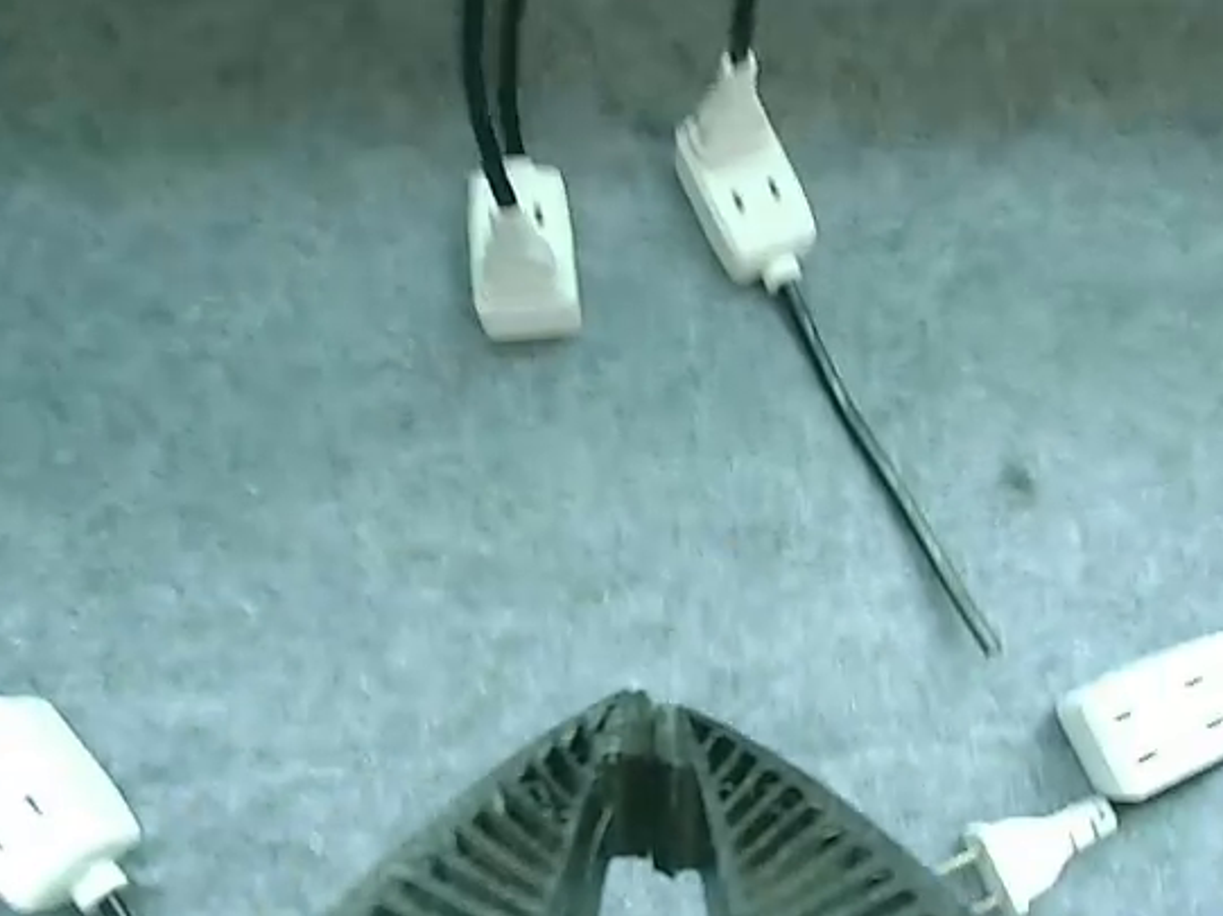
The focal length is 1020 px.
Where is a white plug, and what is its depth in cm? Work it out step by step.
Location: (59, 826)
Edges: (61, 715), (61, 905)
Size in the image = 905 − 715 = 190 px
True size ≈ 4.6 cm
Distance from the camera = focal length × true size ÷ size in the image = 1020 × 4.6 ÷ 190 = 24.7 cm
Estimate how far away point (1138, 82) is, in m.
0.347
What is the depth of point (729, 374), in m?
0.305
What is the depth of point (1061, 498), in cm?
30.1
